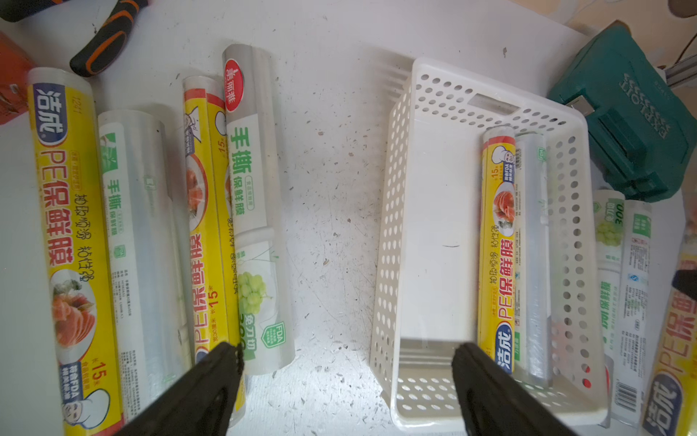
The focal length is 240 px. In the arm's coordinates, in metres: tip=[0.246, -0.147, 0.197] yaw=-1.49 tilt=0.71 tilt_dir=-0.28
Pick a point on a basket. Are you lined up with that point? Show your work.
Basket: at (451, 103)
Going straight down, the gripper lands at: (299, 297)
Offset right in the picture: about 0.176 m
Offset up in the picture: about 0.219 m
Picture right, in the arm's axes = (cos(yaw), sin(yaw)) = (cos(-1.49), sin(-1.49)) = (0.081, -0.997)
Picture up, in the arm's axes = (-sin(yaw), cos(yaw)) = (0.997, 0.081)
Move = offset right * picture right + offset up * picture up = 0.176 * (0.081, -0.997) + 0.219 * (0.997, 0.081) = (0.233, -0.158) m
New position = tip + move = (0.246, -0.147) + (0.233, -0.158) = (0.479, -0.305) m
Distance to move = sqrt(0.233^2 + (-0.158)^2) = 0.282 m
Lined up (within 0.02 m)? 0.282 >= 0.02, so no
